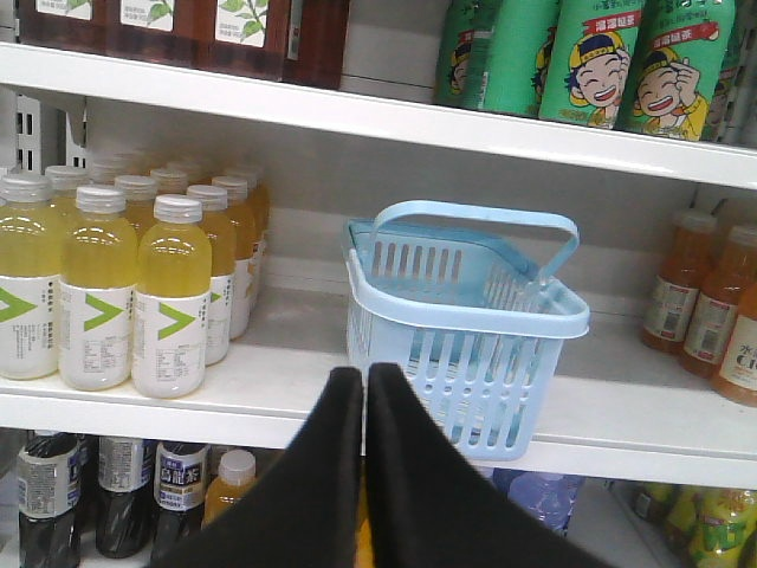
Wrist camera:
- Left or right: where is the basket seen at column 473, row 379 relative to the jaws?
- Right.
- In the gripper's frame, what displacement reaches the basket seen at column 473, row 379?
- Right by 96 mm, down by 197 mm, forward by 311 mm.
